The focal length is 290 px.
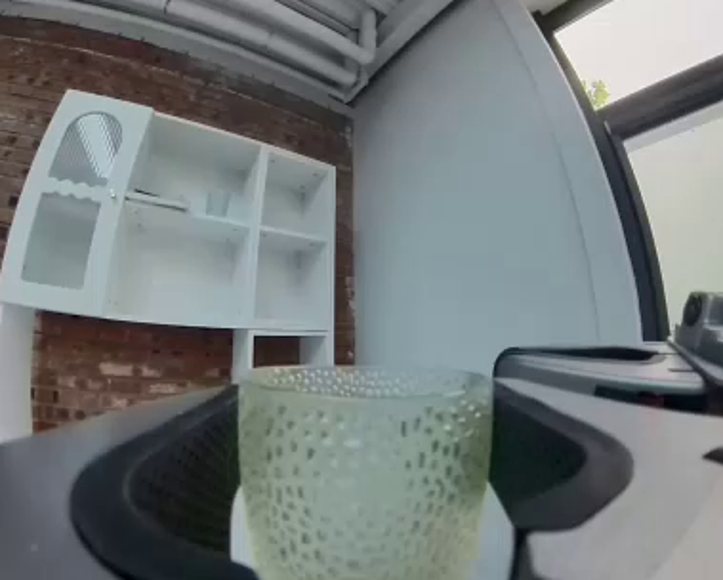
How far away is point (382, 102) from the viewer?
4.609 feet

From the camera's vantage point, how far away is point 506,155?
838 millimetres

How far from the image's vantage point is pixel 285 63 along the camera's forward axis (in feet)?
3.879

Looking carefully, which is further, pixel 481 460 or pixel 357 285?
pixel 357 285

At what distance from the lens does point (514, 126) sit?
0.811m

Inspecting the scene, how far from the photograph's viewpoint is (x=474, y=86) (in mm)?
933

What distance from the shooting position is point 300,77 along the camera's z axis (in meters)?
1.253

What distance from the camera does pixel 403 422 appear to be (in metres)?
0.060

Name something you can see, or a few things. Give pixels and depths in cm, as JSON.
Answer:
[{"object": "white shelf", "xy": [166, 243], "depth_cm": 91.1}, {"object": "cup", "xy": [363, 510], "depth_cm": 5.8}]

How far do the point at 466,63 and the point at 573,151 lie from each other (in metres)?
0.665

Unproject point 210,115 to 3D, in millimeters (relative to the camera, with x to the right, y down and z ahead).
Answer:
(-709, -792, 1100)

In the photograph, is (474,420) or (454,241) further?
(454,241)

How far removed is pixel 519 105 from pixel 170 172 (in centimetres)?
129.5

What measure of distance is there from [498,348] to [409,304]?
0.413 m

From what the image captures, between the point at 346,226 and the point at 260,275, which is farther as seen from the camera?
the point at 346,226

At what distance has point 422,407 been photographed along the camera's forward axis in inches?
2.39

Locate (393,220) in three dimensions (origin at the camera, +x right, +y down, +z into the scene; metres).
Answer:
(0.147, -0.315, 1.270)

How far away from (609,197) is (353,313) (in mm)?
1158
